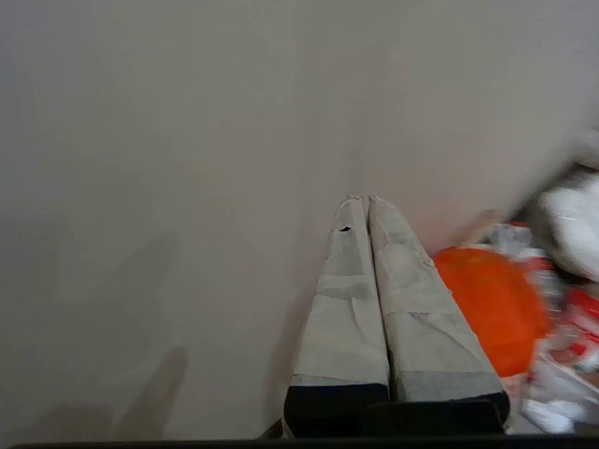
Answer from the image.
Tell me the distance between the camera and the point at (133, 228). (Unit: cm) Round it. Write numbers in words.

Twenty-eight centimetres

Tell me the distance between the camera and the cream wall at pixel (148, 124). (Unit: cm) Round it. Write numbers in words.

Twenty-four centimetres

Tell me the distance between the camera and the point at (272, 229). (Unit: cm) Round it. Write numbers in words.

Thirty-seven centimetres

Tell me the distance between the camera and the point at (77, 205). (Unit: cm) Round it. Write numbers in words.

Twenty-four centimetres

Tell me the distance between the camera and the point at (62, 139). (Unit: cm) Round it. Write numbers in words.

Twenty-two centimetres

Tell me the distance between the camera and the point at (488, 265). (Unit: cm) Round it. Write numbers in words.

Fifty-seven centimetres

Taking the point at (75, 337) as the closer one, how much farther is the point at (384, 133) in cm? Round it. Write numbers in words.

Nine centimetres

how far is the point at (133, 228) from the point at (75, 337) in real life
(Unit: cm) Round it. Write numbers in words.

Nine centimetres

